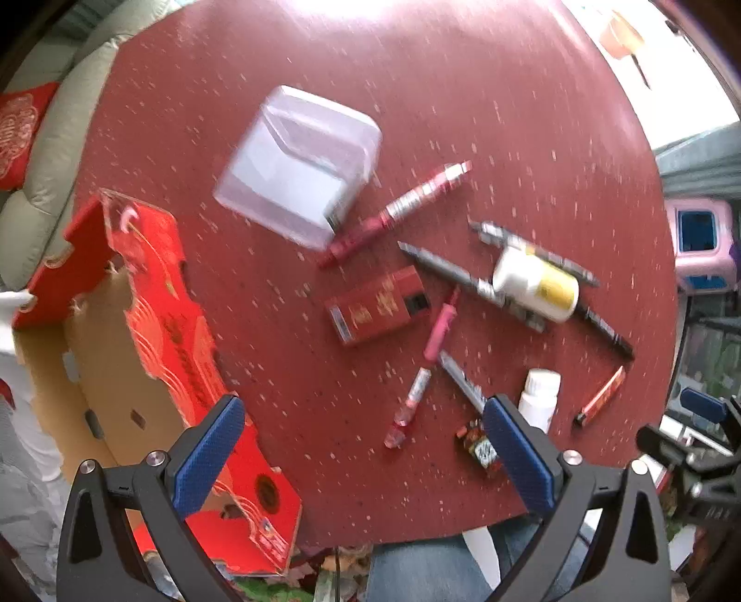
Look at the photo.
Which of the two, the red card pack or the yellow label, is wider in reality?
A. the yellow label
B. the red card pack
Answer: B.
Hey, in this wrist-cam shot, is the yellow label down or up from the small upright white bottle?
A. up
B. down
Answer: A.
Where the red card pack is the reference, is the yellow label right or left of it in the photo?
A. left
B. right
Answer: B.
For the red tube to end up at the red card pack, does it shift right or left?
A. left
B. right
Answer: A.
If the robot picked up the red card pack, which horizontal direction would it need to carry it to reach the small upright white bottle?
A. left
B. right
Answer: B.
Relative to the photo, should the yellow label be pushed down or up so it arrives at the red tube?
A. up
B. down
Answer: B.
